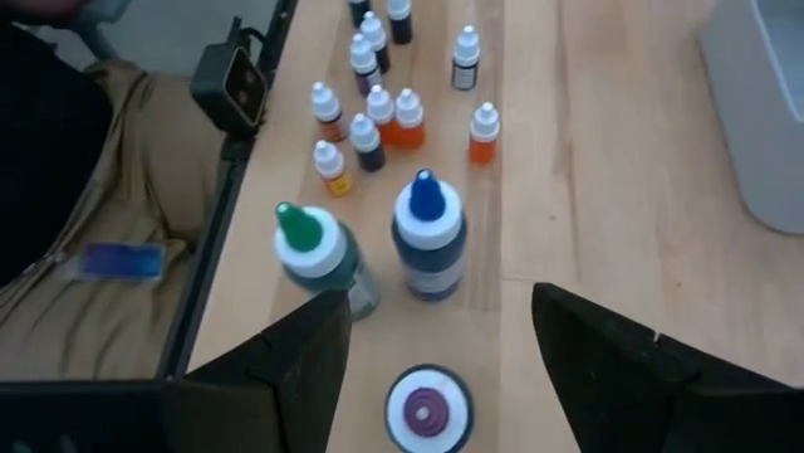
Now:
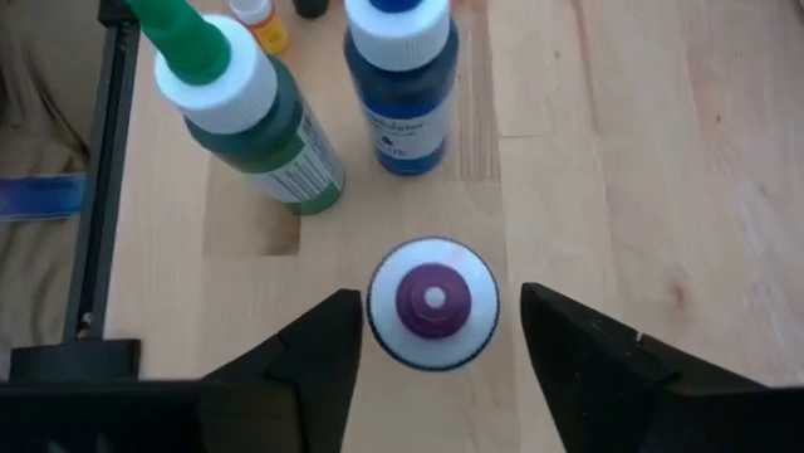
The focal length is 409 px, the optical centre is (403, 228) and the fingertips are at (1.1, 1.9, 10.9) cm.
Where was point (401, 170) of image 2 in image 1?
[423, 297]
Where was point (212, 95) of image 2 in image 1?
[307, 258]
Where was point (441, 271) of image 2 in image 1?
[431, 393]
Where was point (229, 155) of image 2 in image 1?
[307, 287]
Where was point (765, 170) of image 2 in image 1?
[714, 329]
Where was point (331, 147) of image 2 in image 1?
[371, 276]
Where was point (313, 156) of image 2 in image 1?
[360, 287]
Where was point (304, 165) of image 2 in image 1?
[354, 293]
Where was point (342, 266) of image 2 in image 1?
[369, 365]
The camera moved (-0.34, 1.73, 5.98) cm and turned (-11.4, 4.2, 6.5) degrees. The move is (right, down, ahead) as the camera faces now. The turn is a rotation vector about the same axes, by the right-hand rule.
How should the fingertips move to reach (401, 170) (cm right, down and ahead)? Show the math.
Same point in image 1: (423, 297)
Lens distortion: small
With the camera's turn undone = (423, 297) rotated by (11.4, -4.2, -6.5) degrees = (396, 214)
Disparity in y = 214 - 170 = 44 px
Pixels from centre = 214 - 228 = -14 px
Depth = (focal length * move down - pixels from centre * move ahead) / disparity = (409 * 1.73 - (-14) * 5.98) / 44 = (707.57 - (-83.72)) / 44 = 791.29 / 44 = 18.0 cm
Right of the camera = (x - centre x) * depth / focal length = (401 - 403) * 18.0 / 409 = -0.1 cm
Down from the camera = (y - centre y) * depth / focal length = (170 - 228) * 18.0 / 409 = -2.6 cm
Offset = (right, down, depth) - fingertips = (-0.1, -2.6, 18.0) - (1.1, 1.9, 10.9) = (-1.2, -4.5, 7.1) cm
Is that point where the fingertips would close? no
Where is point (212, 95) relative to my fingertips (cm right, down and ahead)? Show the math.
Same point in image 1: (307, 258)
Lens distortion: small
With the camera's turn undone = (307, 258) rotated by (11.4, -4.2, -6.5) degrees = (274, 189)
Disparity in y = 189 - 95 = 94 px
Pixels from centre = 189 - 228 = -39 px
Depth = (focal length * move down - pixels from centre * move ahead) / disparity = (409 * 1.73 - (-39) * 5.98) / 94 = (707.57 - (-233.22)) / 94 = 940.79 / 94 = 10.0 cm
Right of the camera = (x - centre x) * depth / focal length = (212 - 403) * 10.0 / 409 = -4.7 cm
Down from the camera = (y - centre y) * depth / focal length = (95 - 228) * 10.0 / 409 = -3.3 cm
Offset = (right, down, depth) - fingertips = (-4.7, -3.3, 10.0) - (1.1, 1.9, 10.9) = (-5.8, -5.2, -0.9) cm
Is that point where the fingertips would close? no
